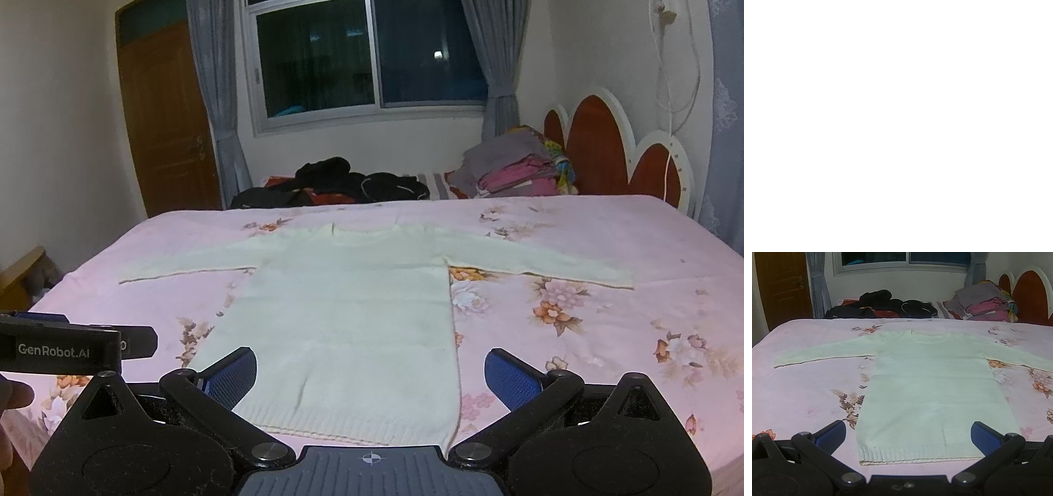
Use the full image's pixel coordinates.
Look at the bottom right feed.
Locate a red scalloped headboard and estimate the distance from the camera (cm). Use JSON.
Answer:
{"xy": [1032, 297], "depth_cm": 136.8}

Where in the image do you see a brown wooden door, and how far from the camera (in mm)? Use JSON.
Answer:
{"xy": [782, 269], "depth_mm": 1856}

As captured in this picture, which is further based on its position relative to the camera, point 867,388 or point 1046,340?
point 1046,340

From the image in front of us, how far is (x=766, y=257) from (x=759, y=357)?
7.356 ft

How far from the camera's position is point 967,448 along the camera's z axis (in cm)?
34.5

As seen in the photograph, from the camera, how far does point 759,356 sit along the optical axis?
2.046ft

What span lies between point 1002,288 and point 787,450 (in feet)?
7.526

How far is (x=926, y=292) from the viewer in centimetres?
217.3

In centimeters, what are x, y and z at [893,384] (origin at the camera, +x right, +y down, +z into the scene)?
(-2.5, 2.8, 51.0)

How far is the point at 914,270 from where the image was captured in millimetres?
2035

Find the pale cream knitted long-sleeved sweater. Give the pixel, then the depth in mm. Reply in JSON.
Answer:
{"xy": [934, 392], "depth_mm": 483}

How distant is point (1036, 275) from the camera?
1243 millimetres

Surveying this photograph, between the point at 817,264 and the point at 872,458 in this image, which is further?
the point at 817,264

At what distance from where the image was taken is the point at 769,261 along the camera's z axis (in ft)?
5.774

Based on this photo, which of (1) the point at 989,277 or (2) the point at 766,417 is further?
(1) the point at 989,277

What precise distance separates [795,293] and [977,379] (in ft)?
8.097

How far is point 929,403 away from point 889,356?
239 mm

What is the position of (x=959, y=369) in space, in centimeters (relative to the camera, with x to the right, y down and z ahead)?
(17.3, -1.6, 57.1)

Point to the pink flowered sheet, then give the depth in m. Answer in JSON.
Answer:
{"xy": [784, 397], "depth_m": 0.455}

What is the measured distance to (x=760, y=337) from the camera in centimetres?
227.6

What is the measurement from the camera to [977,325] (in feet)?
2.820
